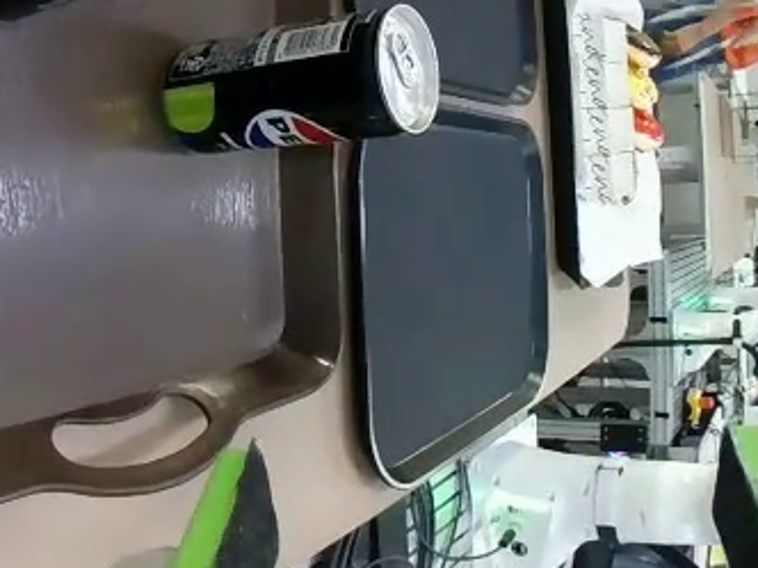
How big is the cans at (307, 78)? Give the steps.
Real size ≈ 12.3 cm
Opposite edges: (163, 95), (440, 64)
Apparent size = sqrt((440 - 163)^2 + (95 - 64)^2) = 279 px
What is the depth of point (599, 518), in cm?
102.5
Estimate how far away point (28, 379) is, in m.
0.28
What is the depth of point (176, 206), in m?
0.36
